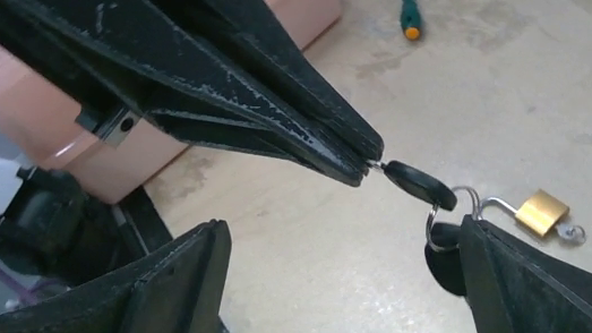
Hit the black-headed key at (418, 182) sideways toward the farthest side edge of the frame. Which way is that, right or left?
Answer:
left
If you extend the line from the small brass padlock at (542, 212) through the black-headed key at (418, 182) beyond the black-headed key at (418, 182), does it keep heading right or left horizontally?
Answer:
left
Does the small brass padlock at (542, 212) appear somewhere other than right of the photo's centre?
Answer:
no
